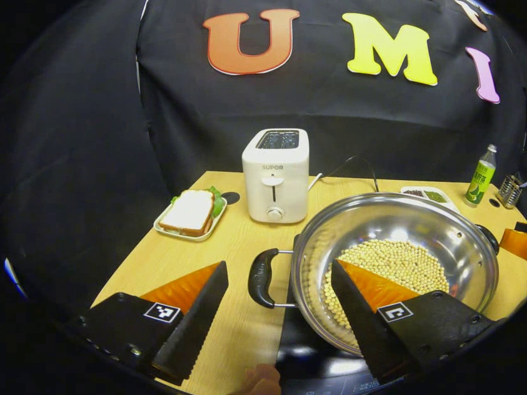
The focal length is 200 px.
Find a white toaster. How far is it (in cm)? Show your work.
Location: (276, 152)
Edges: (244, 175), (308, 175)
Size in the image = 308 − 244 = 64 px
Actual size ≈ 10.9 cm
Depth = focal length × actual size ÷ size in the image = 200 × 10.9 ÷ 64 = 34.1 cm
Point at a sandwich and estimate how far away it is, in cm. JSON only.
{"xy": [187, 219], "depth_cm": 33.9}
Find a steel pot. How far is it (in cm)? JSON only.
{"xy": [389, 216], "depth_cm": 29.0}
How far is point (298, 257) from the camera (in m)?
0.194
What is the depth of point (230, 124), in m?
0.597
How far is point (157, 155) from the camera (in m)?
0.611
